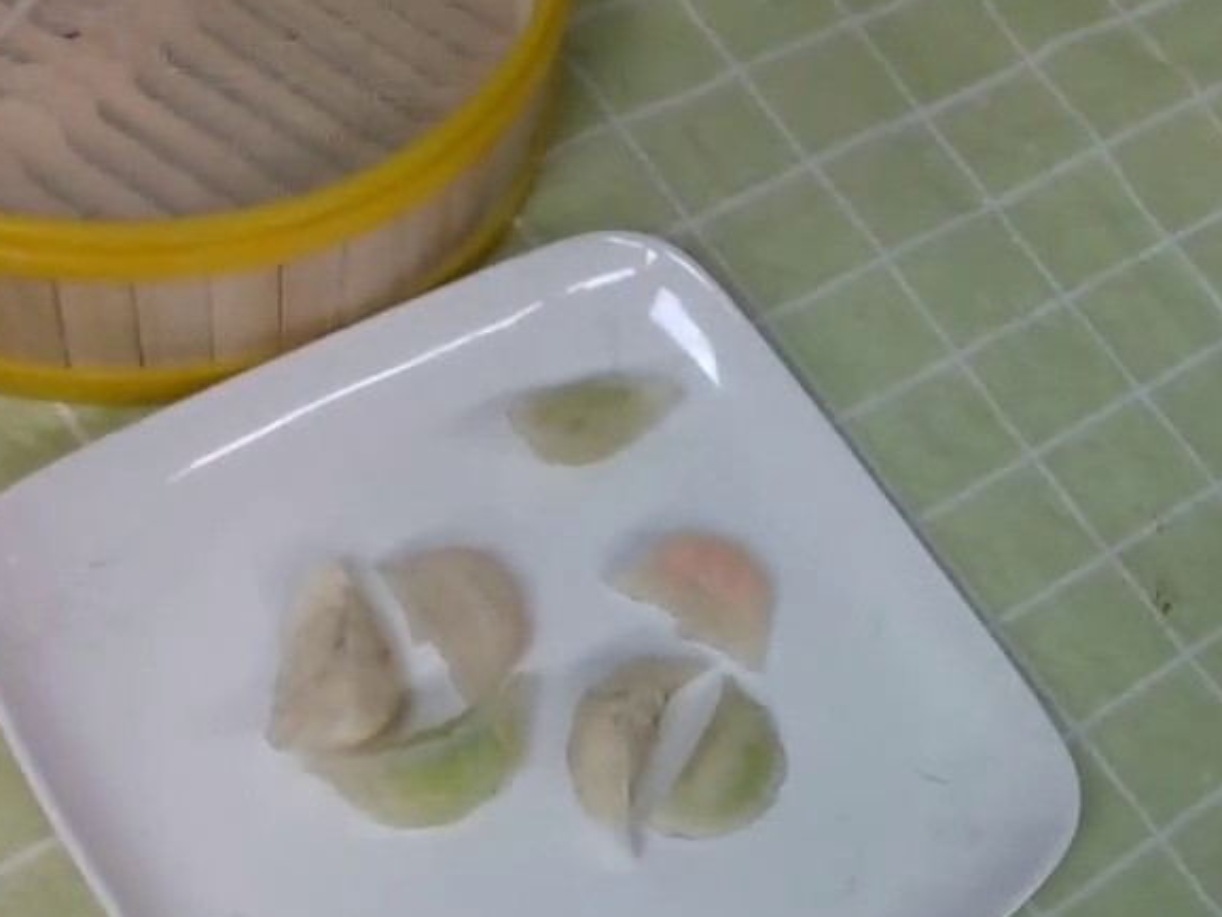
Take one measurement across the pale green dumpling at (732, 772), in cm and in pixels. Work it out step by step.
True size: about 4.1 cm
Opposite edges: (696, 837), (766, 711)
Size in the image = sqrt((766 - 696)^2 + (837 - 711)^2) = 144 px
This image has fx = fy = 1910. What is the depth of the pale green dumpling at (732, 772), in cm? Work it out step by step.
Distance from the camera = focal length * true size / size in the image = 1910 * 4.1 / 144 = 54.4 cm
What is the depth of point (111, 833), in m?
0.47
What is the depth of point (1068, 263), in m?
0.62
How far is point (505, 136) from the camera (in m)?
0.52
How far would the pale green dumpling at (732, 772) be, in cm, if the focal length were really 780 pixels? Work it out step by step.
Distance from the camera = focal length * true size / size in the image = 780 * 4.1 / 144 = 22.2 cm
